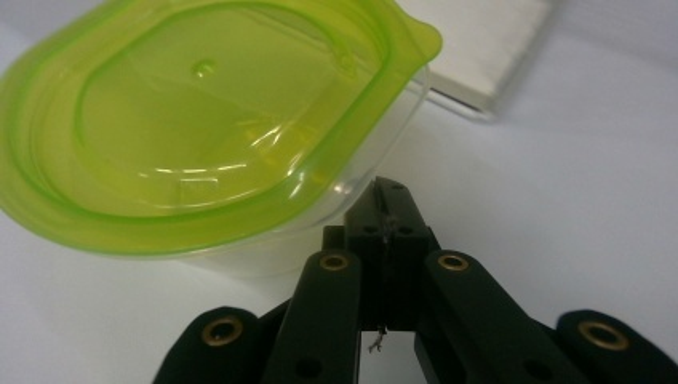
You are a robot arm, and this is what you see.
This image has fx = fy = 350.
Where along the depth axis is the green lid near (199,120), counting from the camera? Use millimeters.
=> The depth is 156 mm.
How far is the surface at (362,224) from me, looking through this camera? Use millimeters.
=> 83 mm.
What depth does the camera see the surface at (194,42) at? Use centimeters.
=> The depth is 18.0 cm.
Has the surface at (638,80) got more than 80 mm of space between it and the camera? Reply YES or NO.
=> YES
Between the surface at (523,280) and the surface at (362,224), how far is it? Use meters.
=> Around 0.074 m, point to point.
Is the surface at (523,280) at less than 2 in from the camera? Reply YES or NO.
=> NO
